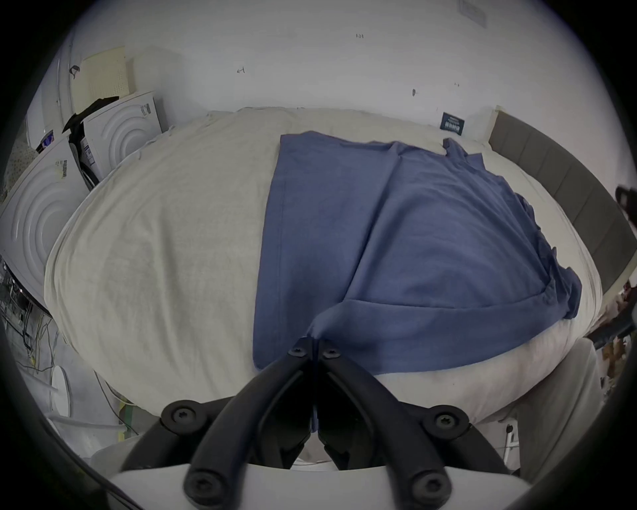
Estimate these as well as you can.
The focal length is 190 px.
From where the picture was taken, the surface at <187, 211> is about 213 mm away.
The surface at <295, 175> is at a depth of 259 mm.
The distance between the lens and the bed at <154, 242> is 178 mm.
The surface at <211, 197> sits deeper in the scene than the surface at <441, 376>, by 107 mm.
